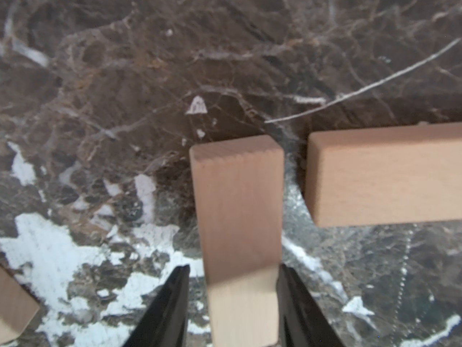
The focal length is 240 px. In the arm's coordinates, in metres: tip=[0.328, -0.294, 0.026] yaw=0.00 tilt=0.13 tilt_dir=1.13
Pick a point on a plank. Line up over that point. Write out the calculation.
Plank: at (235, 168)
Going straight down, the gripper lands at: (234, 281)
Gap right in the image ≈ 0.000 m
Gap up in the image ≈ 0.047 m
Image right, in the arm's axes = (cos(yaw), sin(yaw)) = (cos(0.00), sin(0.00)) = (1.000, 0.000)
Image up, in the arm's axes = (-sin(yaw), cos(yaw)) = (0.000, 1.000)
Move = gap right * image right + gap up * image up = 0.000 * (1.000, 0.000) + 0.047 * (0.000, 1.000) = (0.000, 0.047) m
Goal = tip + move = (0.328, -0.294) + (0.000, 0.047) = (0.328, -0.247) m
Length of the move = sqrt(0.000^2 + 0.047^2) = 0.047 m
Already lined up (within 0.02 m)? 0.047 >= 0.02, so no
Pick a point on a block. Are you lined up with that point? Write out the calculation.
Block: at (414, 174)
Going straight down, the gripper lands at: (234, 281)
Gap right in the image ≈ 0.058 m
Gap up in the image ≈ 0.044 m
Image right, in the arm's axes = (cos(yaw), sin(yaw)) = (cos(0.00), sin(0.00)) = (1.000, 0.000)
Image up, in the arm's axes = (-sin(yaw), cos(yaw)) = (0.000, 1.000)
Move = gap right * image right + gap up * image up = 0.058 * (1.000, 0.000) + 0.044 * (0.000, 1.000) = (0.058, 0.044) m
Goal = tip + move = (0.328, -0.294) + (0.058, 0.044) = (0.386, -0.250) m
Length of the move = sqrt(0.058^2 + 0.044^2) = 0.073 m
Lined up (within 0.02 m)? 0.073 >= 0.02, so no
